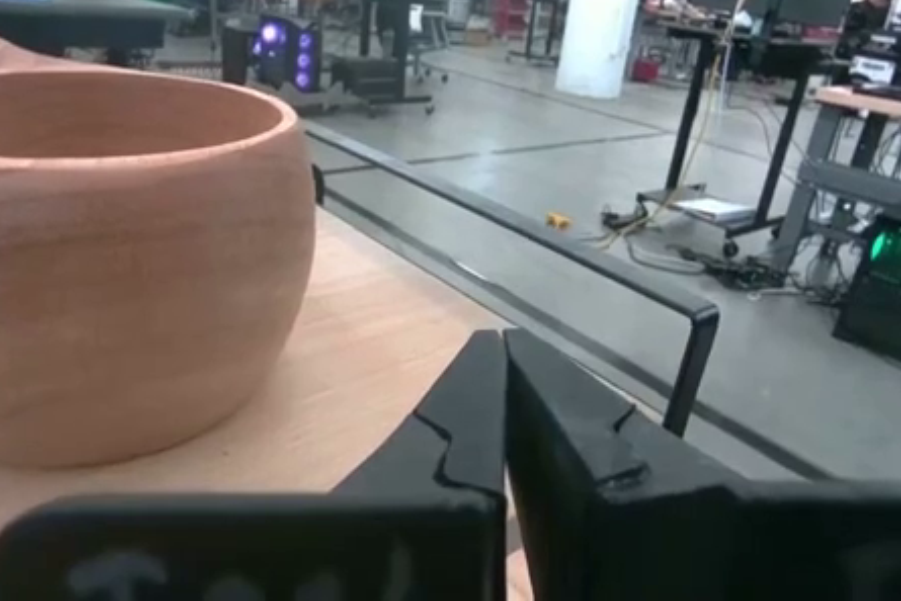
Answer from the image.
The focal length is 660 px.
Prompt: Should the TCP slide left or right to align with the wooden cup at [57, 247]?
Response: left

